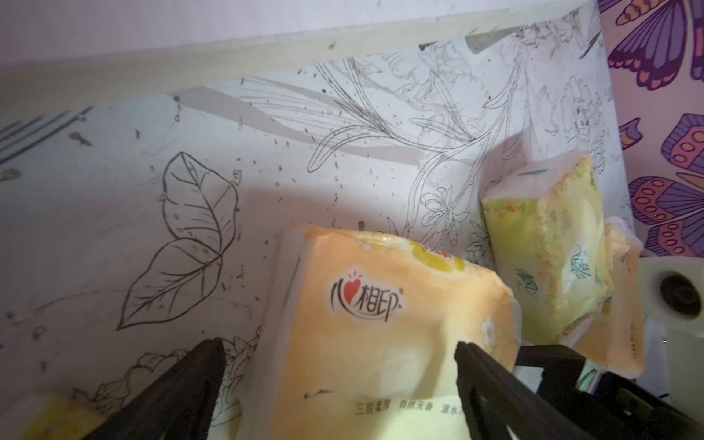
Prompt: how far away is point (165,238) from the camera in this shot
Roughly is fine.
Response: 10 centimeters.

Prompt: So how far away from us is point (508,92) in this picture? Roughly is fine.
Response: 22 centimeters.

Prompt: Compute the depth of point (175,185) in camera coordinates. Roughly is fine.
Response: 10 centimeters.

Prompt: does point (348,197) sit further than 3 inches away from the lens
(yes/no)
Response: Yes.

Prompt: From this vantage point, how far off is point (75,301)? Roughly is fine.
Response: 8 centimeters.

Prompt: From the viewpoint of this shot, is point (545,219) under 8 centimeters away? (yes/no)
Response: No.

